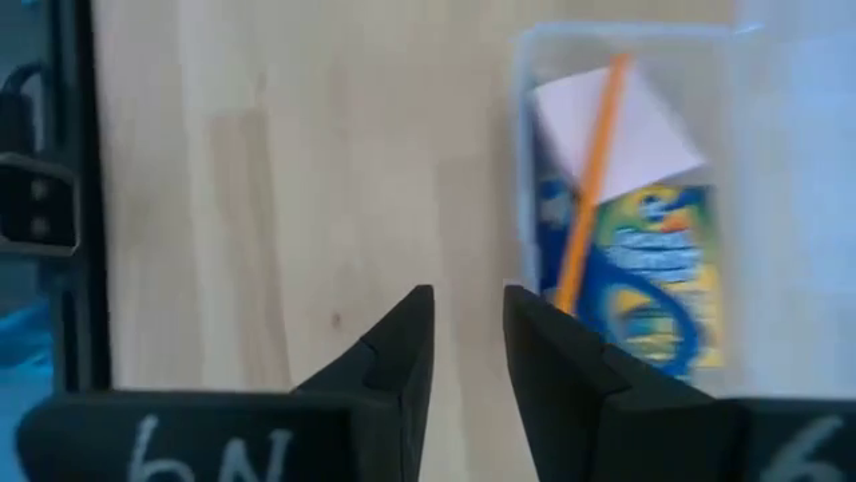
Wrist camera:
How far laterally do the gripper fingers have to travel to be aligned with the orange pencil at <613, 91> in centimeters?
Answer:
right: 9.8
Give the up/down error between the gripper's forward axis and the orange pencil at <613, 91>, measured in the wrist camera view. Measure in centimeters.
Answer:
up: 4.9
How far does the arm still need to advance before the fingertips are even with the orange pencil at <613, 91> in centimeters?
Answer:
16.8
